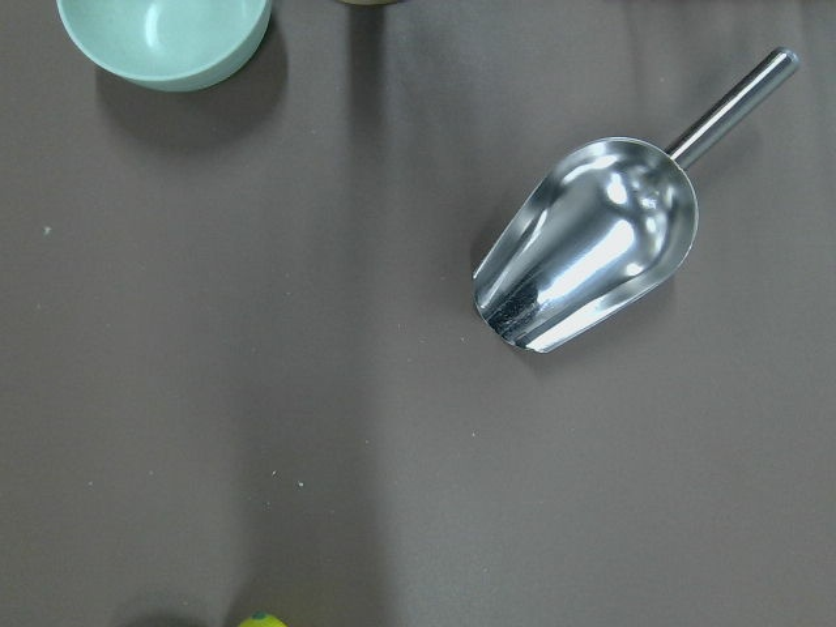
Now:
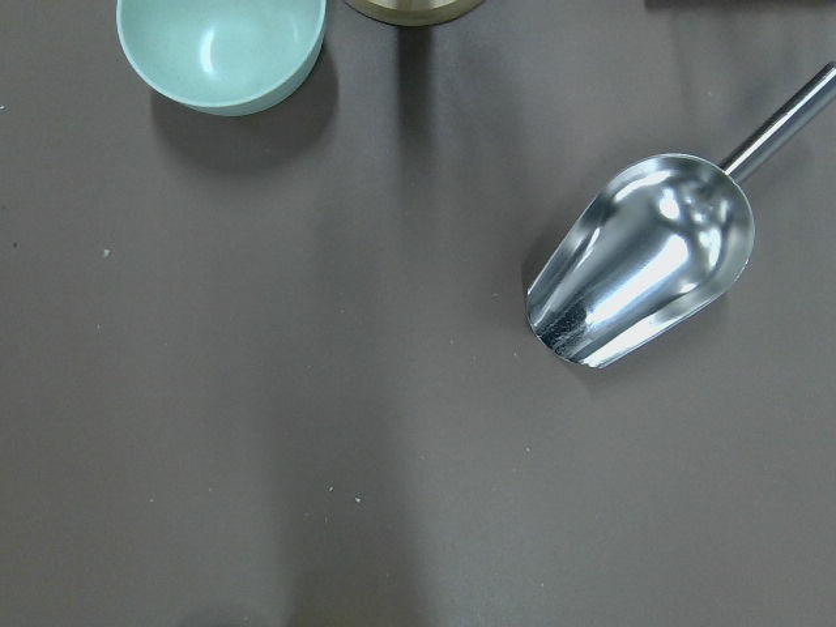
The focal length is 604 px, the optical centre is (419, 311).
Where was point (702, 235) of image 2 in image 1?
[648, 220]
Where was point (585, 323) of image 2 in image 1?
[533, 307]
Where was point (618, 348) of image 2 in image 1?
[564, 332]
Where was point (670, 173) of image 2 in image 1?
[618, 157]
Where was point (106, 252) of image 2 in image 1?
[47, 230]
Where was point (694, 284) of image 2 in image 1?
[641, 268]
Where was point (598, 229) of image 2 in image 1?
[546, 211]
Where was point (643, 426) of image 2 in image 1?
[589, 411]
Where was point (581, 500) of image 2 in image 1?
[527, 485]
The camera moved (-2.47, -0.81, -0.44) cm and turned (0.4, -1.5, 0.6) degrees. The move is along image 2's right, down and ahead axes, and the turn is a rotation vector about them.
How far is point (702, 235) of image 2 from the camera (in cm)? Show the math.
Match in image 1: (648, 220)
Lens distortion: small
Corrected for the turn = (648, 220) rotated by (-0.4, 1.5, -0.6) degrees = (665, 221)
Shift in x = 665 - 702 = -37 px
Pixels from centre = 665 - 419 = 246 px
Depth = (focal length * move right - pixels from centre * move ahead) / shift = (604 * (-2.47) - 246 * (-0.44)) / (-37) = (-1491.88 - (-108.24)) / (-37) = -1383.64 / (-37) = 37.4 cm
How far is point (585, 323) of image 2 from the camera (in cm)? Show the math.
Match in image 1: (533, 307)
Lens distortion: small
Corrected for the turn = (533, 307) rotated by (-0.4, 1.5, -0.6) degrees = (549, 310)
Shift in x = 549 - 585 = -36 px
Pixels from centre = 549 - 419 = 130 px
Depth = (focal length * move right - pixels from centre * move ahead) / shift = (604 * (-2.47) - 130 * (-0.44)) / (-36) = (-1491.88 - (-57.2)) / (-36) = -1434.68 / (-36) = 39.9 cm
